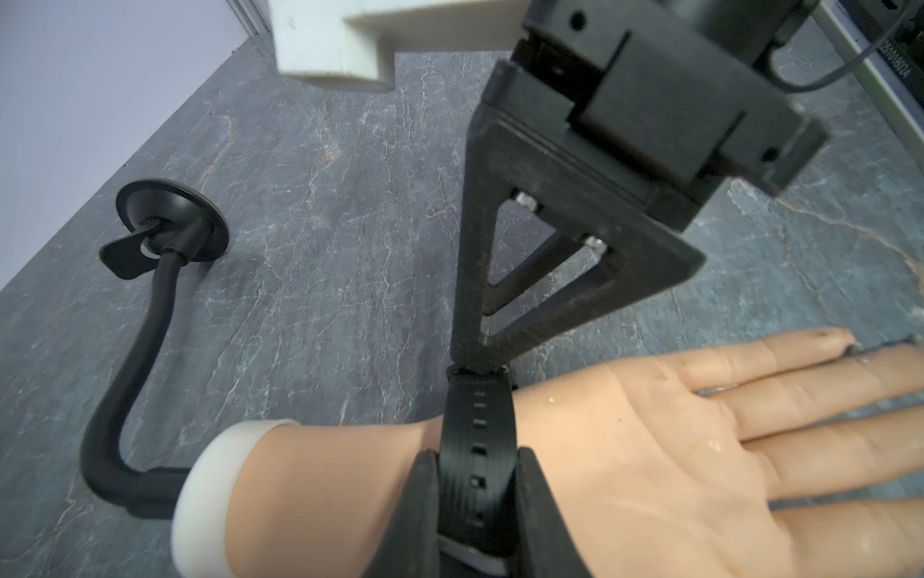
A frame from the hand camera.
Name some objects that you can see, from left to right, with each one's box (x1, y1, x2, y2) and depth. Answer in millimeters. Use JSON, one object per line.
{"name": "black suction cup mount", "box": [100, 179, 230, 279], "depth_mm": 212}
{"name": "mannequin hand", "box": [515, 328, 924, 578], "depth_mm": 103}

